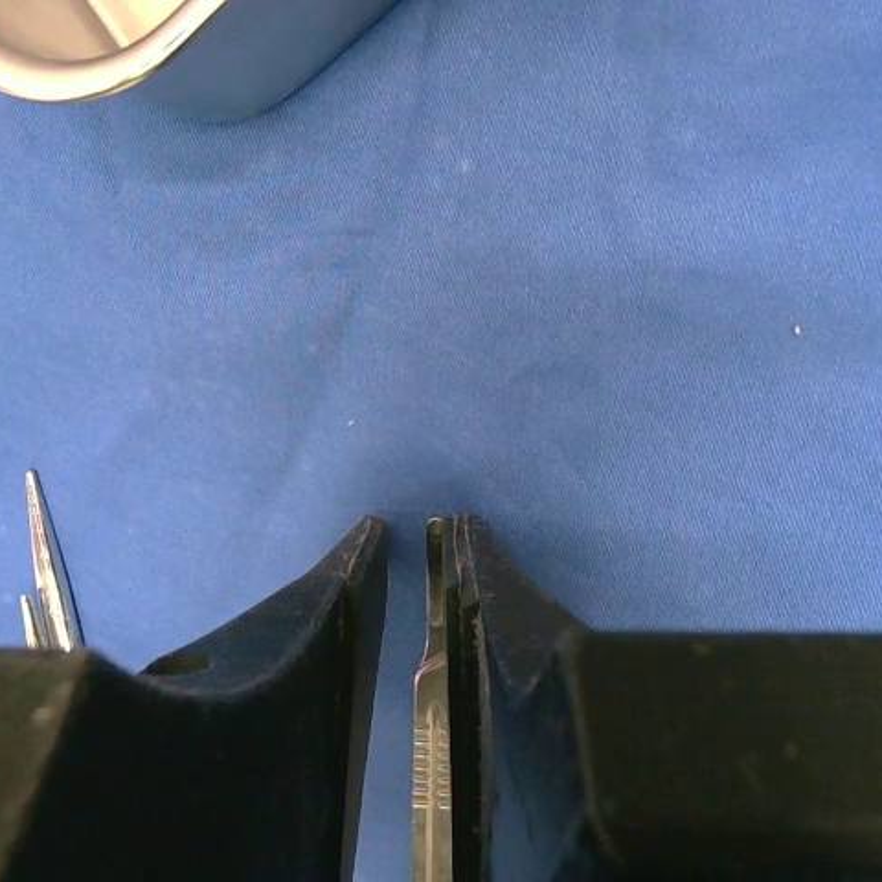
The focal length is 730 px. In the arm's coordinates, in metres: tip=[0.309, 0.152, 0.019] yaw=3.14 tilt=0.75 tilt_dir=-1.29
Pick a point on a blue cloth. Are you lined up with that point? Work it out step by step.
Blue cloth: at (662, 283)
Where the gripper would land if it went straight down: (414, 528)
Gap right in the image ~ 0.047 m
Gap up in the image ~ 0.050 m
Image right, in the arm's axes = (cos(yaw), sin(yaw)) = (cos(3.14), sin(3.14)) = (-1.000, 0.002)
Image up, in the arm's axes = (-sin(yaw), cos(yaw)) = (-0.002, -1.000)
Move = gap right * image right + gap up * image up = 0.047 * (-1.000, 0.002) + 0.050 * (-0.002, -1.000) = (-0.047, -0.050) m
New position = tip + move = (0.309, 0.152) + (-0.047, -0.050) = (0.262, 0.102) m
Distance to move = sqrt((-0.047)**2 + (-0.050)**2) = 0.069 m
Lined up (within 0.02 m)? 0.069 >= 0.02, so no
